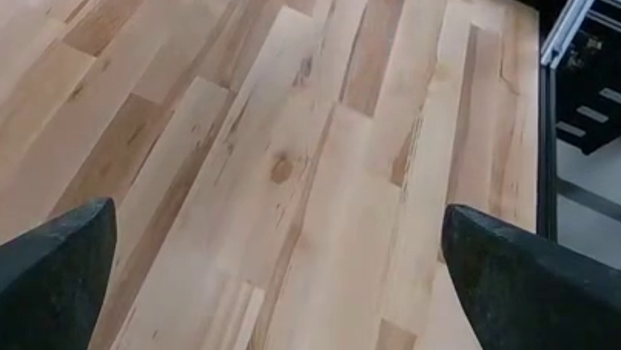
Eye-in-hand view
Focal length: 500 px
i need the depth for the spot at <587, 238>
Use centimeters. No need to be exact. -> 187
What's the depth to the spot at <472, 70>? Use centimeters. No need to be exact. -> 61
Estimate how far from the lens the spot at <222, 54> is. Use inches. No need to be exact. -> 19
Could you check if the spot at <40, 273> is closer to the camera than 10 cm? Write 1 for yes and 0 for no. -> 1
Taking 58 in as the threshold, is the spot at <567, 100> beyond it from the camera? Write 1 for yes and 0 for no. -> 0
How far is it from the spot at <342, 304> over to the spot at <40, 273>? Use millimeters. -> 360
